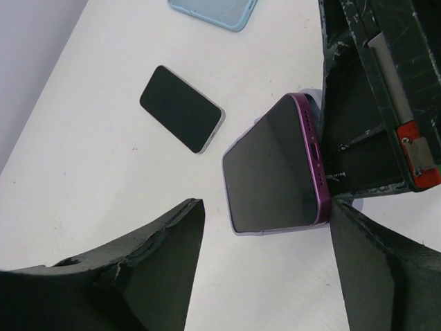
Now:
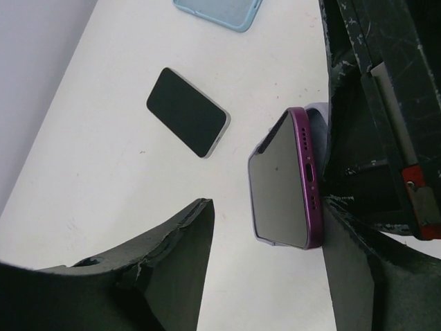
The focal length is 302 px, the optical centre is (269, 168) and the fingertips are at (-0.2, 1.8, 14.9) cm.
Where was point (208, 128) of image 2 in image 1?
[202, 124]
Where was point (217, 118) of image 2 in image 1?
[211, 114]
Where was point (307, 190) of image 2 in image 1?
[314, 167]
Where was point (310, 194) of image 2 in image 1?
[317, 171]
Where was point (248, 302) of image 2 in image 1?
[241, 295]
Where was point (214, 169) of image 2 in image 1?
[209, 164]
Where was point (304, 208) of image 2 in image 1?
[312, 185]
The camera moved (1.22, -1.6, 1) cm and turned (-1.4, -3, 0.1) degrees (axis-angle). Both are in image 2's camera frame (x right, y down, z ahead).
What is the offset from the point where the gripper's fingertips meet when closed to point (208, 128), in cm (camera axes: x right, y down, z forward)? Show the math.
In image 1: (202, 124)
Lens distortion: small
With the camera's turn undone = (202, 124) rotated by (1.4, 3, -0.1) degrees = (218, 117)
Parallax in y = 117 - 128 = -11 px
Pixels from centre = 117 - 168 = -51 px
Depth = (focal length * move down - pixels from centre * move ahead) / parallax = (302 * (-1.6) - (-51) * 1) / (-11) = (-483.2 - (-51)) / (-11) = -432.2 / (-11) = 39.3 cm
Right of the camera = (x - centre x) * depth / focal length = (208 - 269) * 39.3 / 302 = -7.9 cm
Down from the camera = (y - centre y) * depth / focal length = (128 - 168) * 39.3 / 302 = -5.2 cm
From the fingertips = (right, down, depth) - fingertips = (-7.9, -5.2, 39.3) - (-0.2, 1.8, 14.9) = (-7.7, -7.0, 24.4) cm
Between the fingers? no
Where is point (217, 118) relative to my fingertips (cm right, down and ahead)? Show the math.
In image 1: (211, 114)
Lens distortion: small
With the camera's turn undone = (211, 114) rotated by (1.4, 3, -0.1) degrees = (227, 107)
Parallax in y = 107 - 118 = -11 px
Pixels from centre = 107 - 168 = -61 px
Depth = (focal length * move down - pixels from centre * move ahead) / parallax = (302 * (-1.6) - (-61) * 1) / (-11) = (-483.2 - (-61)) / (-11) = -422.2 / (-11) = 38.4 cm
Right of the camera = (x - centre x) * depth / focal length = (217 - 269) * 38.4 / 302 = -6.6 cm
Down from the camera = (y - centre y) * depth / focal length = (118 - 168) * 38.4 / 302 = -6.4 cm
From the fingertips = (right, down, depth) - fingertips = (-6.6, -6.4, 38.4) - (-0.2, 1.8, 14.9) = (-6.4, -8.2, 23.5) cm
Between the fingers? no
